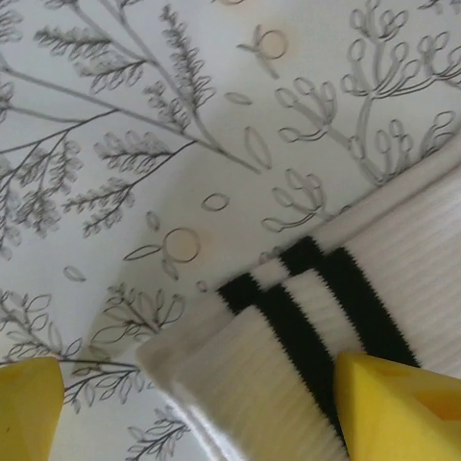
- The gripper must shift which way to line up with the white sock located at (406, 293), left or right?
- right
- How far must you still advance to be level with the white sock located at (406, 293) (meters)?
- 0.008 meters
